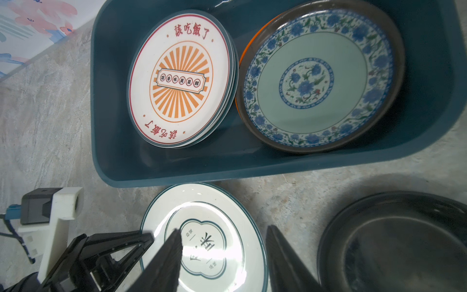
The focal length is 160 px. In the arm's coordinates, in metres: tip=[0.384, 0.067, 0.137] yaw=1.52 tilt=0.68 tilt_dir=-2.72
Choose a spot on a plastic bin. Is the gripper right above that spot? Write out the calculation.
Plastic bin: at (113, 151)
Spot straight below the gripper: (257, 200)
Error right in the image: about -0.195 m
Error up in the image: about 0.059 m
Image right, in the arm's axes = (cos(yaw), sin(yaw)) = (cos(1.52), sin(1.52)) = (0.051, 0.999)
Image up, in the arm's axes = (-sin(yaw), cos(yaw)) = (-0.999, 0.051)
Move = error right * image right + error up * image up = -0.195 * (0.051, 0.999) + 0.059 * (-0.999, 0.051) = (-0.069, -0.192) m
Target = tip + move = (0.384, 0.067) + (-0.069, -0.192) = (0.315, -0.125) m
Length of the move = sqrt((-0.069)^2 + (-0.192)^2) = 0.204 m
Lined up (within 0.02 m)? 0.204 >= 0.02, so no
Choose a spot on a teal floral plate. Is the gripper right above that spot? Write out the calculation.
Teal floral plate: at (318, 81)
Spot straight below the gripper: (257, 200)
Error right in the image: about 0.073 m
Error up in the image: about 0.130 m
Image right, in the arm's axes = (cos(yaw), sin(yaw)) = (cos(1.52), sin(1.52)) = (0.051, 0.999)
Image up, in the arm's axes = (-sin(yaw), cos(yaw)) = (-0.999, 0.051)
Move = error right * image right + error up * image up = 0.073 * (0.051, 0.999) + 0.130 * (-0.999, 0.051) = (-0.126, 0.080) m
Target = tip + move = (0.384, 0.067) + (-0.126, 0.080) = (0.258, 0.147) m
Length of the move = sqrt((-0.126)^2 + 0.080^2) = 0.149 m
Lined up (within 0.02 m)? 0.149 >= 0.02, so no
